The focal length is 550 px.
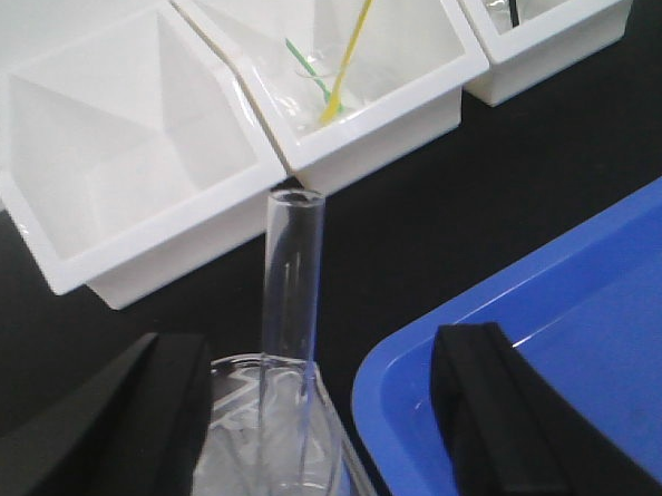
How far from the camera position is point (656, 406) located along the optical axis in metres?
0.251

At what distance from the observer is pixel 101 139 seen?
492mm

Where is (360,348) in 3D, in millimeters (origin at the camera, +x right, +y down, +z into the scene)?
(16, 56, 308)

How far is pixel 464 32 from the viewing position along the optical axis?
1.193ft

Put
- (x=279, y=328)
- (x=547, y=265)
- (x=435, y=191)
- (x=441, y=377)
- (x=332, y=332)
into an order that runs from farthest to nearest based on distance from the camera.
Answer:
(x=435, y=191) → (x=332, y=332) → (x=547, y=265) → (x=279, y=328) → (x=441, y=377)

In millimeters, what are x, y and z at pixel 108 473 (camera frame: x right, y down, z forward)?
(-29, 29, 72)

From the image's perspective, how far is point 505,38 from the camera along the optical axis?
371 millimetres

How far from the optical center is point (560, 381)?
0.268 m

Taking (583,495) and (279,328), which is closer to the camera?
(583,495)

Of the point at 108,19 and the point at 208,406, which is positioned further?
the point at 108,19

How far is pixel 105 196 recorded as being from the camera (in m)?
0.465

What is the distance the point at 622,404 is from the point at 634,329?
0.135 ft

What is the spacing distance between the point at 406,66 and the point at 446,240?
15.4 cm

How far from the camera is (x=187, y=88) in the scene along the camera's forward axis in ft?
1.384

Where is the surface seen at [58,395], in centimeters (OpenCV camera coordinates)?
(-16.7, 9.0, 33.8)

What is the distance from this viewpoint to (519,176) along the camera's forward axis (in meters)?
0.369

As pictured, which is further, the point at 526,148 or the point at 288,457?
the point at 526,148

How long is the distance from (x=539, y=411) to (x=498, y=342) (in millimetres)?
19

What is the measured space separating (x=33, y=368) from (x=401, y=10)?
35.3cm

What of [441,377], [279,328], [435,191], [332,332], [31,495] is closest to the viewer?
[31,495]

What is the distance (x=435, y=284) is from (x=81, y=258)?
207 millimetres

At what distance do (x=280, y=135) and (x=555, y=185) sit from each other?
17.9 centimetres

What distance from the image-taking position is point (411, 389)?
26.6 cm
